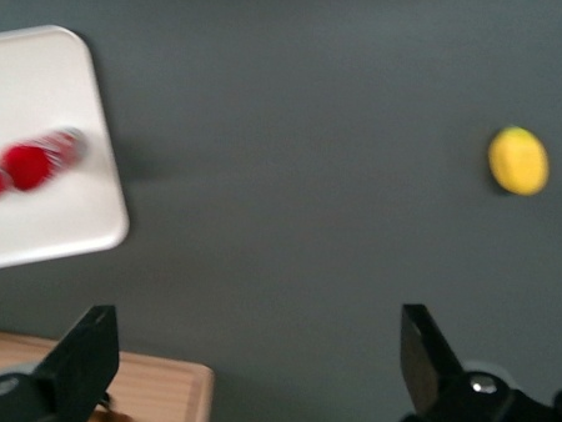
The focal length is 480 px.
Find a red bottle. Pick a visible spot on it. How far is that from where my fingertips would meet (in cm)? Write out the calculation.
Where the fingertips would meet: at (253, 313), depth ≈ 15.5 cm
Red bottle: at (30, 162), depth ≈ 45.3 cm
Forward = object depth - fingertip depth = 45.3 - 15.5 = 29.8 cm
Right of the fingertips ≈ -23.0 cm
Down from the fingertips ≈ -3.9 cm
Total distance = √(forward² + right² + down²) = √(29.8² + (-23.0)² + (-3.9)²) = 37.8 cm
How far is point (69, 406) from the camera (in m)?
0.11
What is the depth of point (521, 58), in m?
0.60
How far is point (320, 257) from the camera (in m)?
0.62
